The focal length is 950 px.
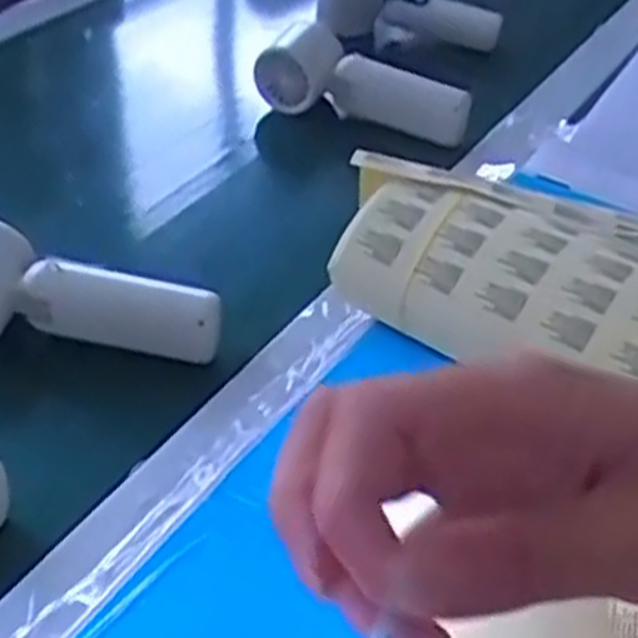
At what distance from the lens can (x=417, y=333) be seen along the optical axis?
51.8 centimetres

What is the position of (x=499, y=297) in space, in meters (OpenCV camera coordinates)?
(0.093, -0.011, 0.489)

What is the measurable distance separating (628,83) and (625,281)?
0.415m

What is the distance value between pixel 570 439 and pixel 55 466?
1.373 ft

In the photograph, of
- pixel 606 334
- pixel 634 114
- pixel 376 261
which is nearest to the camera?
pixel 606 334

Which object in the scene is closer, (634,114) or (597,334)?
(597,334)

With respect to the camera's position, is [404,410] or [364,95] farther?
[364,95]

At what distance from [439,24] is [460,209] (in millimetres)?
369

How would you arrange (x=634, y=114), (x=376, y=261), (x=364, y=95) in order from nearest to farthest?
1. (x=376, y=261)
2. (x=364, y=95)
3. (x=634, y=114)

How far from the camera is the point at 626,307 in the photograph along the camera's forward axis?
1.559 feet

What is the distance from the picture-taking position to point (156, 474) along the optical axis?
469 mm

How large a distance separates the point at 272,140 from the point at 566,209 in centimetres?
30.3

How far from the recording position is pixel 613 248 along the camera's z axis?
51.0 cm

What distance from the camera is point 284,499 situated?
21.9cm

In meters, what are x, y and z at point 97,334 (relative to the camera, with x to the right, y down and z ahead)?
(-0.122, 0.009, 0.526)

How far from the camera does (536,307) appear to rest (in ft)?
1.574

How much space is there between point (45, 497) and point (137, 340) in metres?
0.122

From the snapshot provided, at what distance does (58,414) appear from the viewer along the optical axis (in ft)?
1.812

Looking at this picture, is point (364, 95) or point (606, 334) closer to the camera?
point (606, 334)

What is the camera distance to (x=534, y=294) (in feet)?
1.592

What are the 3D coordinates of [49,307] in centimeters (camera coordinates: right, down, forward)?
(-14.7, -0.6, 52.3)

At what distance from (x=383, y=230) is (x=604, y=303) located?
12.5cm

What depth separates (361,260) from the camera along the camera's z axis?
52.1cm
